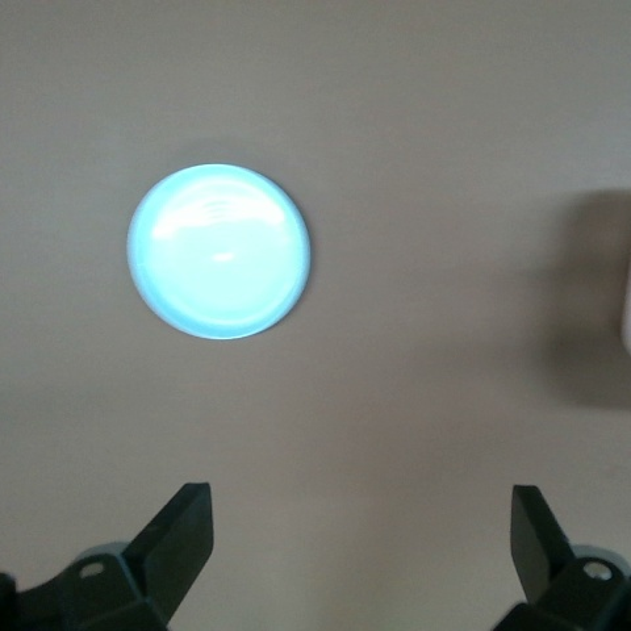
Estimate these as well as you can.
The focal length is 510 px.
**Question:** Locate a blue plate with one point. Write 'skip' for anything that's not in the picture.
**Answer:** 220,251

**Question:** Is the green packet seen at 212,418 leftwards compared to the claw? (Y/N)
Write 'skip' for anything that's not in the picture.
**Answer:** skip

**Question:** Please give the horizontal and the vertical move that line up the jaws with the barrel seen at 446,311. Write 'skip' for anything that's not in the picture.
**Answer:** skip

